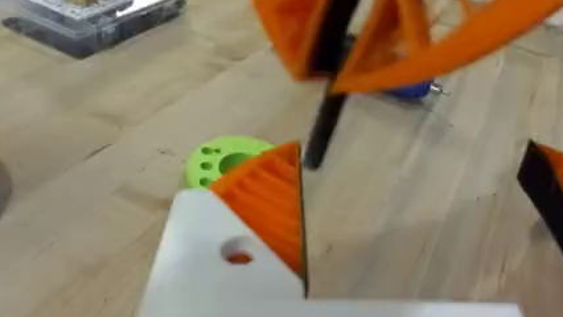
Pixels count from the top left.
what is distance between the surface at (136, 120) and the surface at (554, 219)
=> 366mm
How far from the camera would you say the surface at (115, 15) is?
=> 547mm
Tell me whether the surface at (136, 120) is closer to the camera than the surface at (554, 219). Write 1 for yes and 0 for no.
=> 0
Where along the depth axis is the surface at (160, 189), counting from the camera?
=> 392mm
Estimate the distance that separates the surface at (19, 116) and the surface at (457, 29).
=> 435mm
